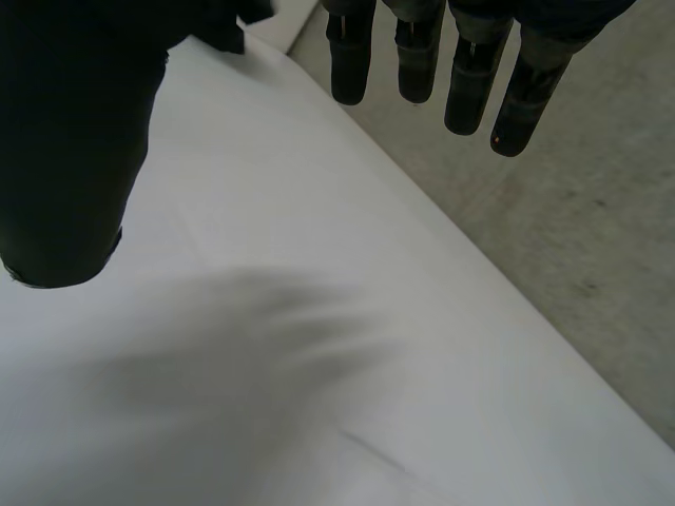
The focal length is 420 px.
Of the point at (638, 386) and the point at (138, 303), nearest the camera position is the point at (138, 303).
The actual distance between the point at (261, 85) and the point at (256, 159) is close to 245 millimetres.
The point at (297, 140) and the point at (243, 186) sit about 186 millimetres from each other.
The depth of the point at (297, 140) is 482 millimetres.
